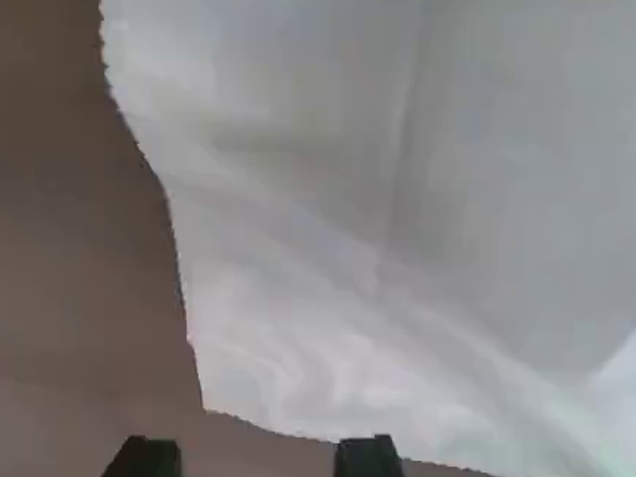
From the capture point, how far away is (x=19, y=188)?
0.232m

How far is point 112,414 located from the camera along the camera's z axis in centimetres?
36.9

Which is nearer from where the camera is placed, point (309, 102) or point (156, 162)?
point (309, 102)

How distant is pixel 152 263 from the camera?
0.819ft

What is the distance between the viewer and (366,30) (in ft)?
0.509

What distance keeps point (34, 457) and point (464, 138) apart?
0.459 metres

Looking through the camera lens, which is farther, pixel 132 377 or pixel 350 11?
pixel 132 377

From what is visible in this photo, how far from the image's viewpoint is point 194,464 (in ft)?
1.309

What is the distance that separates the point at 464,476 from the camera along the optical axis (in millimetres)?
335

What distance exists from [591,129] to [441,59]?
47 millimetres

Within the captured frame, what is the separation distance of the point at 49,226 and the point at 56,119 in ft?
0.204

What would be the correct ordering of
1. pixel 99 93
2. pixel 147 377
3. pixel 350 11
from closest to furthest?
1. pixel 350 11
2. pixel 99 93
3. pixel 147 377

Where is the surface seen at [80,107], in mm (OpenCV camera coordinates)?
(-83, -45, 198)

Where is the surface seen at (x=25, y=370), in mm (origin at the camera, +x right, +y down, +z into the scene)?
(-186, 84, 348)

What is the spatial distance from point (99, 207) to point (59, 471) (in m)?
0.351

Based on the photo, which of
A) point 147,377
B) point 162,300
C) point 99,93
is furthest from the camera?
point 147,377

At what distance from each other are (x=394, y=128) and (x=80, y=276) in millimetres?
174

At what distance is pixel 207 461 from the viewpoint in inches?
15.44

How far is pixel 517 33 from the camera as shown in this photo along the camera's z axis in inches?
5.83

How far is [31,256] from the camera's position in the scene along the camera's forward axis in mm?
263

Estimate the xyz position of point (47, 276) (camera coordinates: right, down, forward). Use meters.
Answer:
(-0.133, 0.019, 0.273)

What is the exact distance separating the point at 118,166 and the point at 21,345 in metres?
0.178

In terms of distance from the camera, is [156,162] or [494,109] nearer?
[494,109]
